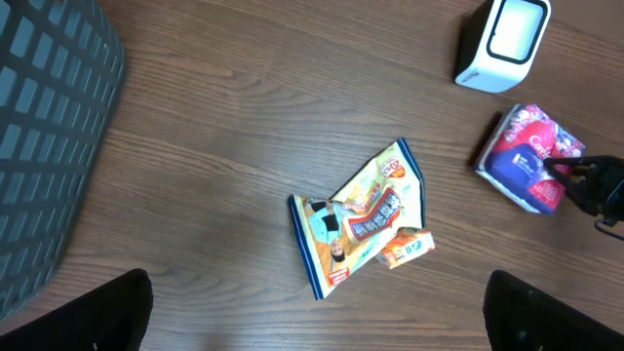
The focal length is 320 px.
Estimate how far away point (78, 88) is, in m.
0.316
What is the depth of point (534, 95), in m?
0.530
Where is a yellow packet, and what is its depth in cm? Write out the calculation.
Position in the image: (347, 224)
Edges: (301, 251), (424, 185)
Span in pixels = √((424 − 301)² + (251 − 185)²) = 140 px
Physical span ≈ 19.8 cm
Depth = focal length × physical span ÷ span in pixels = 320 × 19.8 ÷ 140 = 45.3 cm
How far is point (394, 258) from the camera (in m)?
0.424
